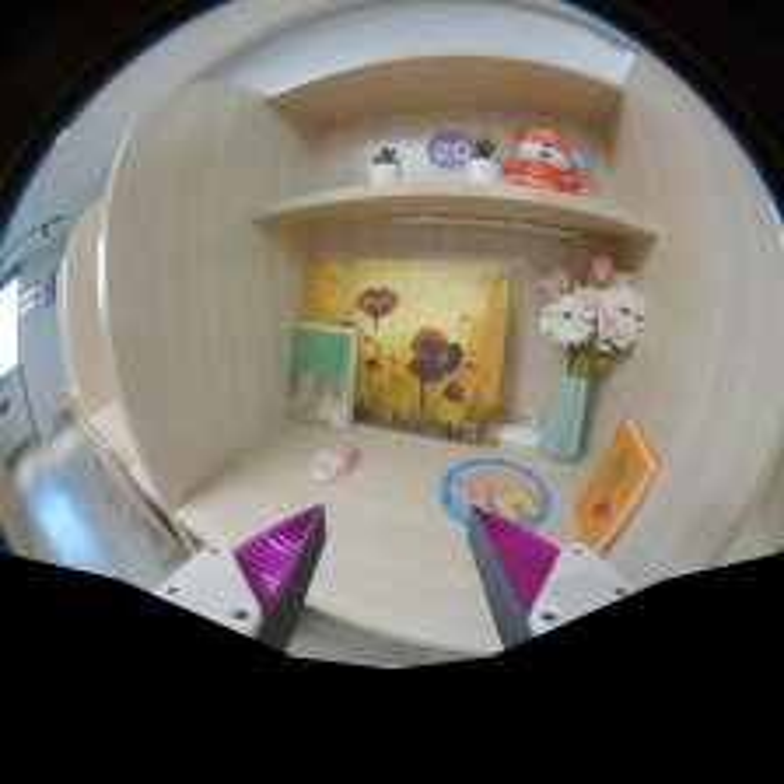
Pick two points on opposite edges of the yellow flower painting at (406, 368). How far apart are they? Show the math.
Physical size ≈ 38.4 cm
Endpoints: (406, 260), (406, 428)
Apparent size = 428 - 260 = 168 px
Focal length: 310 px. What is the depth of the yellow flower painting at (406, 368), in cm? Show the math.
Depth = focal length · physical size / apparent size = 310 · 38.4 / 168 = 70.9 cm
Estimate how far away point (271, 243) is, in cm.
58.4
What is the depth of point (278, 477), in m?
0.560
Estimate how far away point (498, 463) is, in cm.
60.6
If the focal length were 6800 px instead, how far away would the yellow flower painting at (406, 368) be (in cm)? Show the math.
Depth = focal length · physical size / apparent size = 6800 · 38.4 / 168 = 1554.3 cm
